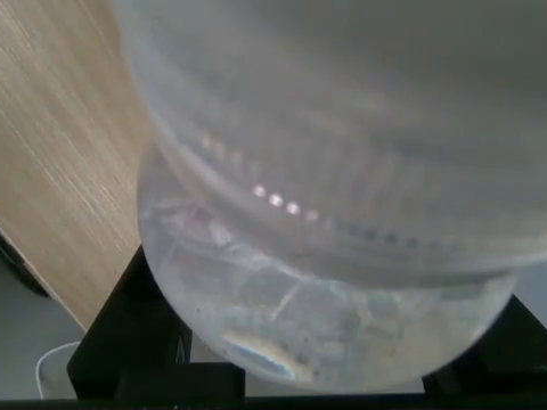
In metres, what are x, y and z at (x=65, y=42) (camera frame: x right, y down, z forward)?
(-0.226, -0.176, 0.389)

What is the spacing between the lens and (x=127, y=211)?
0.395 metres

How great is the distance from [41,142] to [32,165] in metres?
0.025

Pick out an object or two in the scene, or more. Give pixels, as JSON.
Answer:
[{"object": "clear bottle", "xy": [350, 228]}]

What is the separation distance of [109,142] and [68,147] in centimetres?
4.2

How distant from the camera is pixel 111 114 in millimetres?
406

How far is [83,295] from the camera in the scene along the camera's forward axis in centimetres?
35.4

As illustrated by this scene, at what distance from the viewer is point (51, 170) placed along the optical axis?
358mm

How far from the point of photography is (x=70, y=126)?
1.237 feet

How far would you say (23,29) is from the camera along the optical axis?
36.6 cm

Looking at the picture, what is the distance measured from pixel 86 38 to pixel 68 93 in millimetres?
73

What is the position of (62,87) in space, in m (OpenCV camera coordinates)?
(-0.223, -0.124, 0.379)

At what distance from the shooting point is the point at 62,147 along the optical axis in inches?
14.48

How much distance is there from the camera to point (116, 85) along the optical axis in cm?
41.6
